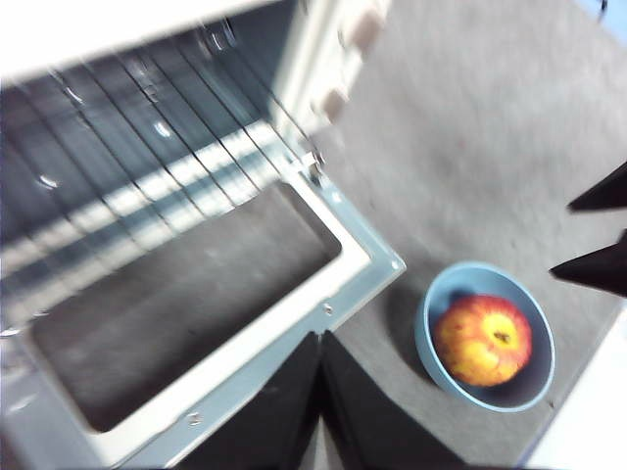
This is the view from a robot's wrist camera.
est. distance the blue bowl at 468,278 to the apple at 482,337 (centimetres) ... 6.4
